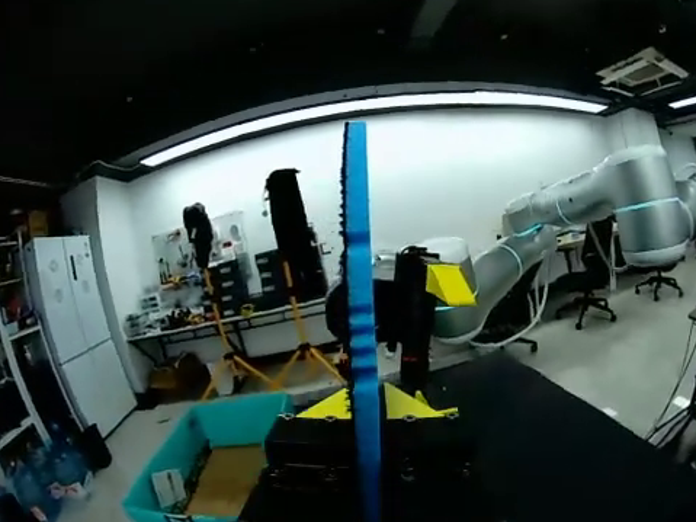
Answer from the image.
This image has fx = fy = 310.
Which would the camera see as farther away: pixel (465, 415) or pixel (393, 182)? -> pixel (393, 182)
What's farther from the viewpoint: pixel (525, 159) or pixel (196, 114)? -> pixel (525, 159)
Estimate the distance between the camera and pixel (477, 102). Give it in m. Leave out the unit. -> 2.94
distance camera pixel (574, 252)
Give it in m. Leave out the unit. -> 3.20
How far back from the lens is pixel (255, 221) in m? Leave out the unit. -> 3.18
If you stretched a string from pixel (477, 102) straight to pixel (255, 221), how long would it be in m? Leave out the unit. -> 2.82
